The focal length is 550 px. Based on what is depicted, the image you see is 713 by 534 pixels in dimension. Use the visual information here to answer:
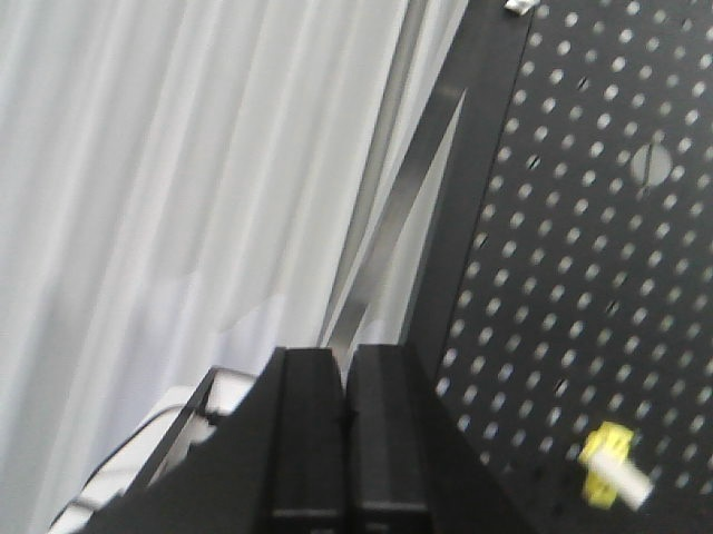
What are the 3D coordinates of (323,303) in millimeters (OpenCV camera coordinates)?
(-36, 111, 1010)

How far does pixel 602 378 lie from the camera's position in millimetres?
302

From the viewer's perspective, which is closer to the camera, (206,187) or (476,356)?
(476,356)

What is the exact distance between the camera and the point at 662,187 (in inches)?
12.18

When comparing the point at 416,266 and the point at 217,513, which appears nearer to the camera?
the point at 217,513

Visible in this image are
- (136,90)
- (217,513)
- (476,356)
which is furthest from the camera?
(136,90)

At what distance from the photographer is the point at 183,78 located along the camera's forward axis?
969 mm

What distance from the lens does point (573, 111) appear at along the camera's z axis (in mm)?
307

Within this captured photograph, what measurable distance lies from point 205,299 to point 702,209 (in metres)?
0.849

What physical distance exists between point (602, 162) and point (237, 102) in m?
0.776

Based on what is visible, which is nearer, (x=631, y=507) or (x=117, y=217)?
(x=631, y=507)

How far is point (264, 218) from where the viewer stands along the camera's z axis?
0.990 metres

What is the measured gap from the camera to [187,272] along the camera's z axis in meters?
1.017

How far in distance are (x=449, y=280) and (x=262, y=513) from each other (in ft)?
0.798

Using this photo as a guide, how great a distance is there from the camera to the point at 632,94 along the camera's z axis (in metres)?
0.310

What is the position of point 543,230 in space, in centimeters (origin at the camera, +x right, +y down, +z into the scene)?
(11.0, -0.7, 30.3)

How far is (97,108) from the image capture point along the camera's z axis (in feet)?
3.192

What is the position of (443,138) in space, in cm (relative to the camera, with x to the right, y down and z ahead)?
(5.7, -5.9, 31.1)

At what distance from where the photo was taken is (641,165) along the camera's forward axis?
0.309 m

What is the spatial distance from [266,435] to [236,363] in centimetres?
97.5

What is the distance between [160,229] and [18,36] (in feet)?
1.295

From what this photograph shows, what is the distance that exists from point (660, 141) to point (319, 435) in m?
0.301

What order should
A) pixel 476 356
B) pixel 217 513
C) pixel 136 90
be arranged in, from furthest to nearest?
1. pixel 136 90
2. pixel 476 356
3. pixel 217 513
